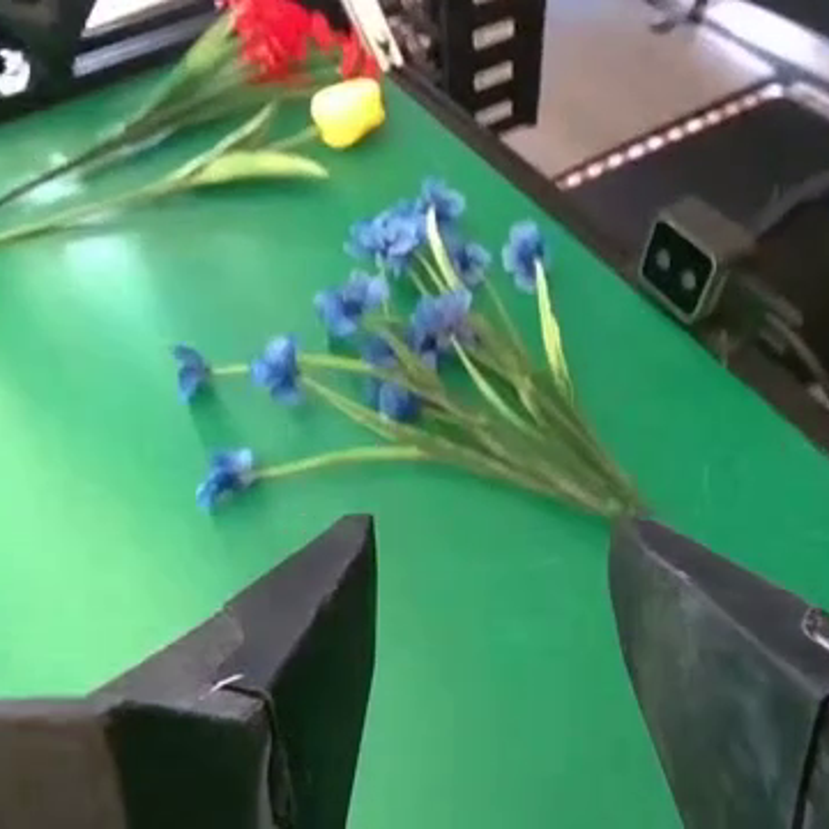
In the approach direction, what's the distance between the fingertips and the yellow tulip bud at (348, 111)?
43.6 centimetres
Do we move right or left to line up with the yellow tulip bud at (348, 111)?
left
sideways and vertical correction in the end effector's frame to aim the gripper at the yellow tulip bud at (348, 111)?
left 6.2 centimetres, up 8.1 centimetres
